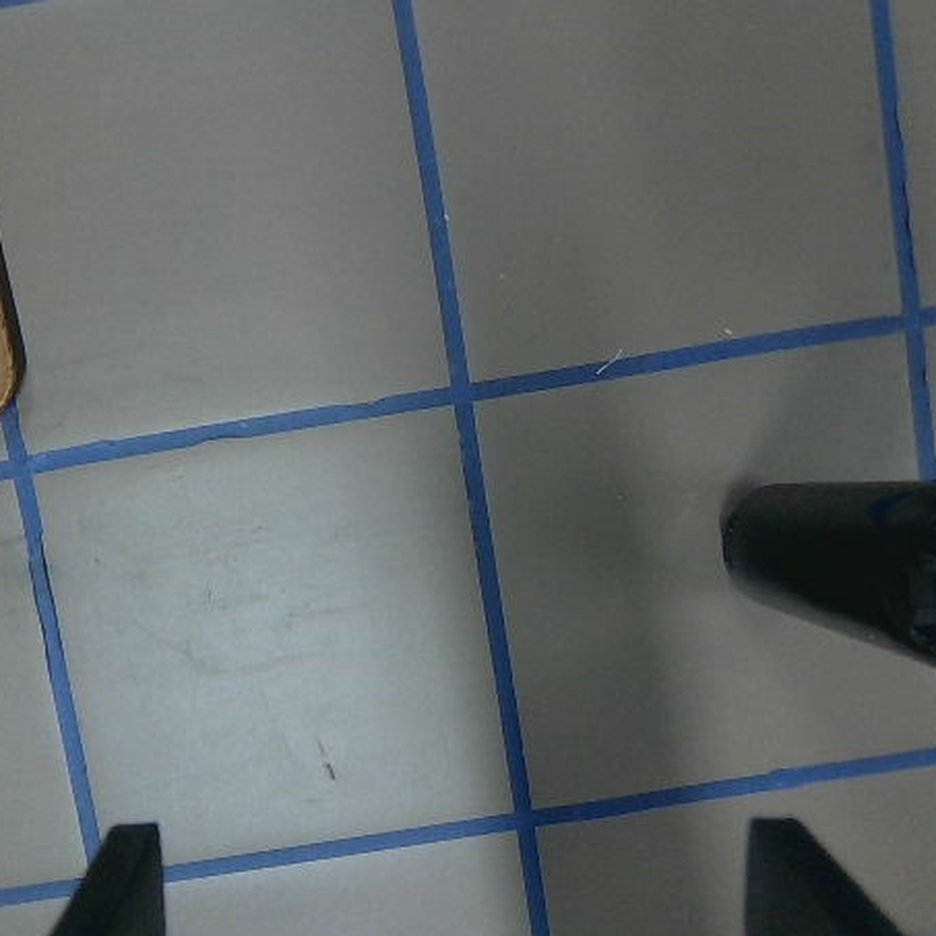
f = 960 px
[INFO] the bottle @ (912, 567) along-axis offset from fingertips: 18.1 cm.
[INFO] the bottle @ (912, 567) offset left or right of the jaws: Right by 17.9 cm.
